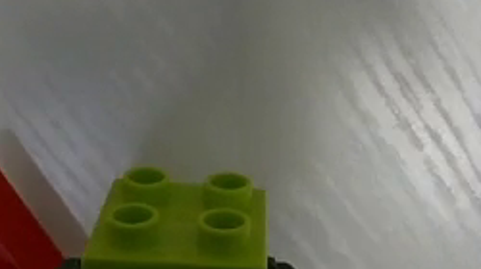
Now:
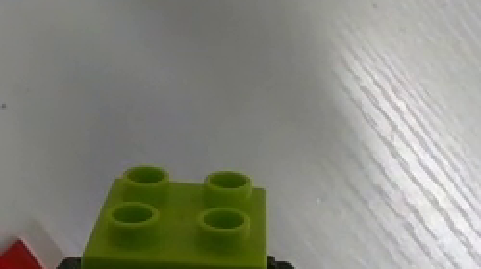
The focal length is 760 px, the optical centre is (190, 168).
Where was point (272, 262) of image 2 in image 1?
on the gripper
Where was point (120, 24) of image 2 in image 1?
out of view
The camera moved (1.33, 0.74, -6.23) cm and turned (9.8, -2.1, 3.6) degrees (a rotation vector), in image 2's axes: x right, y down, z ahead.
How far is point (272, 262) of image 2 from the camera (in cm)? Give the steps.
In image 1: it moves with the camera, so can't triangulate
Depth ≈ 14.1 cm
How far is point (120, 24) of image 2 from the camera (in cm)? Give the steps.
In image 1: out of view, so can't triangulate
Depth ≈ 22.2 cm
